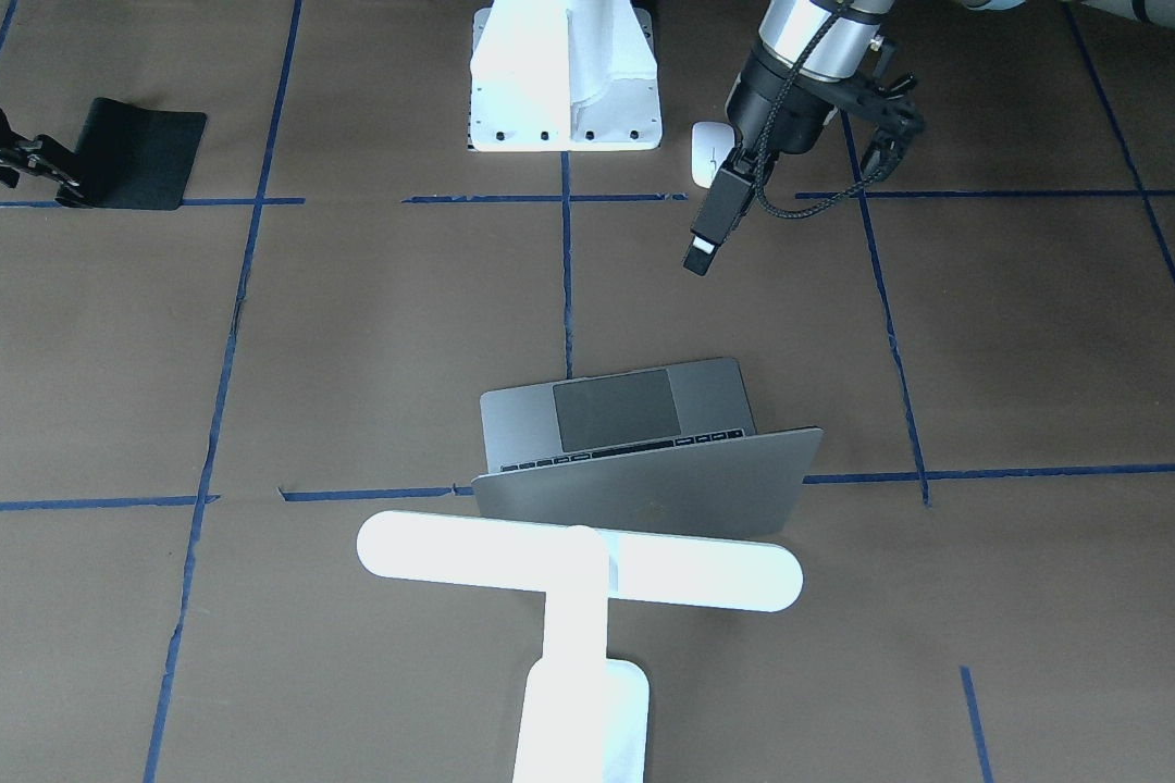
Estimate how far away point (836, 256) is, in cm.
97.7
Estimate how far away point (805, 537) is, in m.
0.822
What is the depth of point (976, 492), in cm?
85.2
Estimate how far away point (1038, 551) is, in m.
0.829
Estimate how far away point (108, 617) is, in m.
0.758
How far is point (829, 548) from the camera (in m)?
0.816
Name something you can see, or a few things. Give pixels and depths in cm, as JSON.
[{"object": "grey open laptop", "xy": [682, 455], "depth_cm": 64.1}, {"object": "white desk lamp", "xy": [584, 720], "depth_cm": 41.7}]
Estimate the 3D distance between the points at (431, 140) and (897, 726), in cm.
90.6
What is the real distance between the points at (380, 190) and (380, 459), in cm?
37.4
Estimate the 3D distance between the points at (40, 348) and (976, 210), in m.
1.186
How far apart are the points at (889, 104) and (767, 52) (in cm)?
9.8
